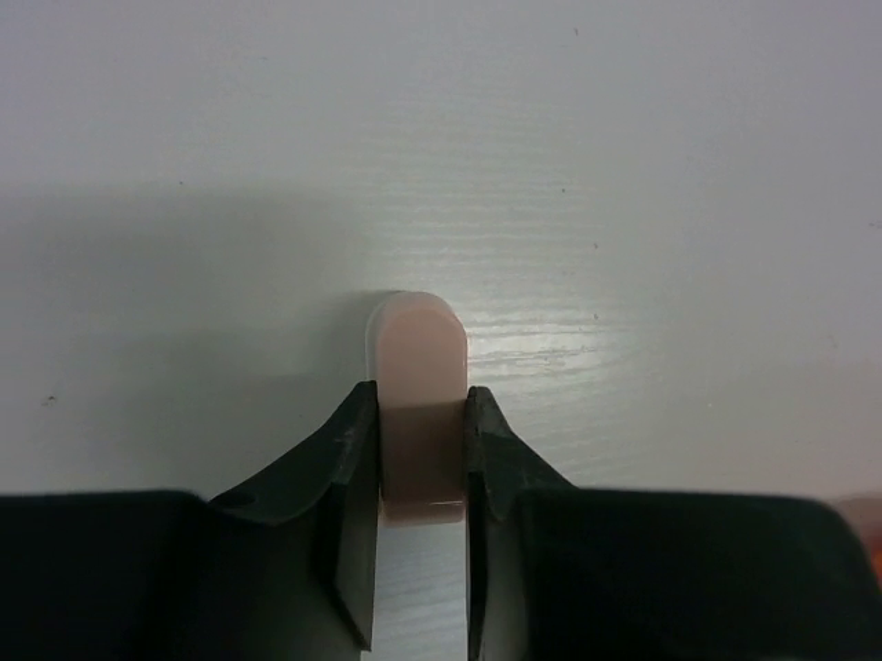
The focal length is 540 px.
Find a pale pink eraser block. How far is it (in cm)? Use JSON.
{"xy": [418, 347], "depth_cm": 12.5}
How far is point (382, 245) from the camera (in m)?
0.16
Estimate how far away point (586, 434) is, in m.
0.18
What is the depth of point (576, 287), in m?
0.17
